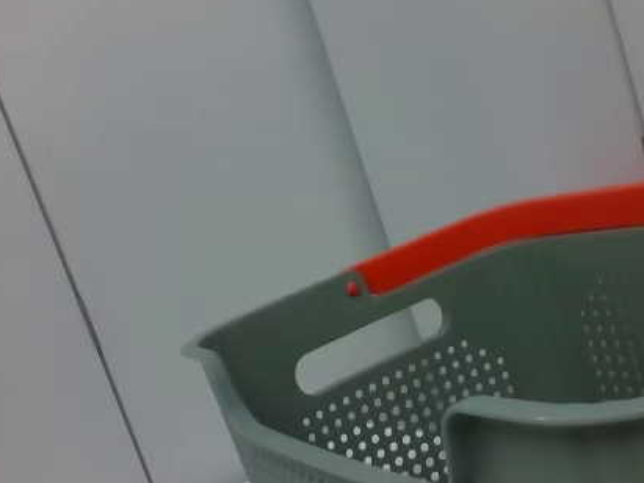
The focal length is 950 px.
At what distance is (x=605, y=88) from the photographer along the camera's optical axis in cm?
56.9

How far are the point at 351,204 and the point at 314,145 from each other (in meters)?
0.070

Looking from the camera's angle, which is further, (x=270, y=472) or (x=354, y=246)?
(x=354, y=246)

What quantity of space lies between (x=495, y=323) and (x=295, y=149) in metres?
0.349

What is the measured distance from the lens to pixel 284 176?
90.8cm

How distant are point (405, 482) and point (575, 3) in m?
0.351

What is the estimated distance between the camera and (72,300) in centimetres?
83.0

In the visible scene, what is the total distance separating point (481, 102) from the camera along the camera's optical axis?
2.264 feet

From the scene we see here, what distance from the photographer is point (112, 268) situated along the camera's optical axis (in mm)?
843

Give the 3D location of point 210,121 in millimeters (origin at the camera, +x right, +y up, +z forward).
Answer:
(-102, 110, 878)

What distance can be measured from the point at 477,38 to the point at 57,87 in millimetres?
367

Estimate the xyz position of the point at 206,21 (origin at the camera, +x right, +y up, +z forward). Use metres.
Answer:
(-0.105, 0.200, 0.874)

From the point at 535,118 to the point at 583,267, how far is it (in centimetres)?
11.3

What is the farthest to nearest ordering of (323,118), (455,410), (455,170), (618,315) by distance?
(323,118), (455,170), (618,315), (455,410)

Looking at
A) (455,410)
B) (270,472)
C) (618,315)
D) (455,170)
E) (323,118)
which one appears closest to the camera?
(455,410)

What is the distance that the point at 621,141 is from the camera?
22.50 inches

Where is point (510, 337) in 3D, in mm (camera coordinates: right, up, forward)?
(125, -64, 628)

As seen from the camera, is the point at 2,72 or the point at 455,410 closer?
the point at 455,410

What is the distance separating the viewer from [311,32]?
3.003ft

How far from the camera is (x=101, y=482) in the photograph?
0.843 m

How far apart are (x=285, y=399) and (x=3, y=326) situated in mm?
342

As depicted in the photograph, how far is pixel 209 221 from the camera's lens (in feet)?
2.885

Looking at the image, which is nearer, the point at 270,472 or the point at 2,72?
the point at 270,472
